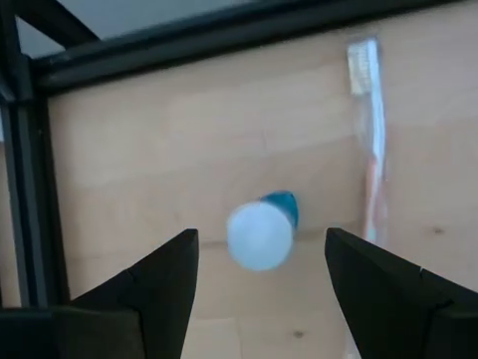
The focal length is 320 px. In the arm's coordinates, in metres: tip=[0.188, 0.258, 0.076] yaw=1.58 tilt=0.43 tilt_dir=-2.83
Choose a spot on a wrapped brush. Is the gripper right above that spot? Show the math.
Wrapped brush: pixel (369, 150)
Going straight down, the gripper lands at: (260, 238)
Gap right in the image ≈ 0.057 m
Gap up in the image ≈ 0.040 m
Image right, in the arm's axes = (cos(yaw), sin(yaw)) = (cos(1.58), sin(1.58)) = (-0.009, 1.000)
Image up, in the arm's axes = (-sin(yaw), cos(yaw)) = (-1.000, -0.009)
Move = gap right * image right + gap up * image up = 0.057 * (-0.009, 1.000) + 0.040 * (-1.000, -0.009) = (-0.041, 0.057) m
Target = tip + move = (0.188, 0.258) + (-0.041, 0.057) = (0.147, 0.315) m
Length of the move = sqrt((-0.041)^2 + 0.057^2) = 0.070 m
Lined up (within 0.02 m)? 0.070 >= 0.02, so no
